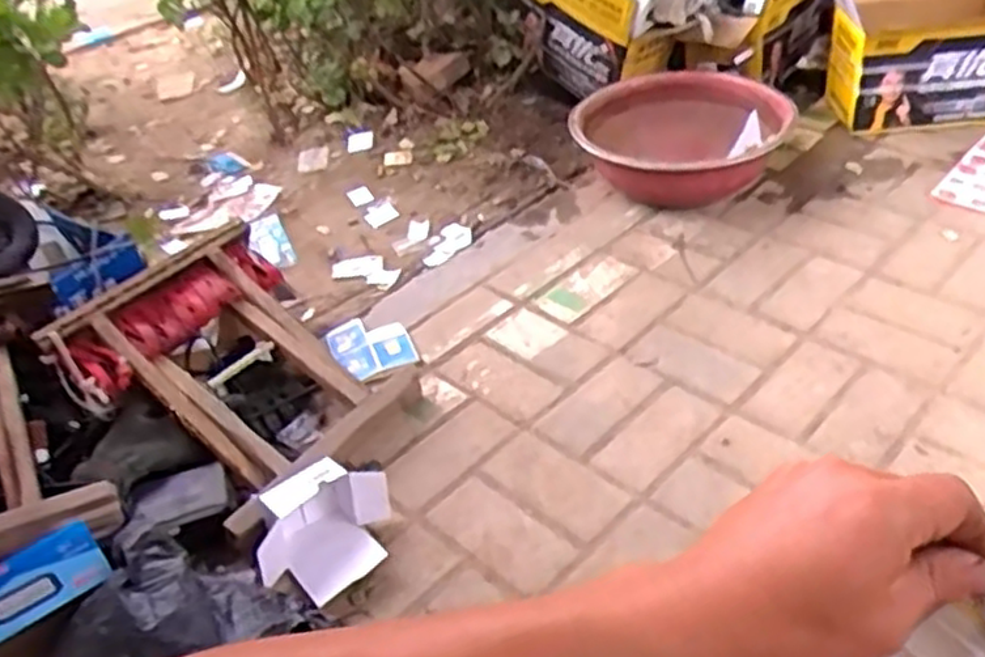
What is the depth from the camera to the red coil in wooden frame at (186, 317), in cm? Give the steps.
Opposite edges: (83, 378), (260, 254)
True span across the line of sight ≈ 29.8 cm
Apparent span = √((260 − 83)² + (378 − 254)²) = 216 px
Focal length ≈ 850 px
Depth = focal length × true span / apparent span = 850 × 29.8 / 216 = 117.3 cm
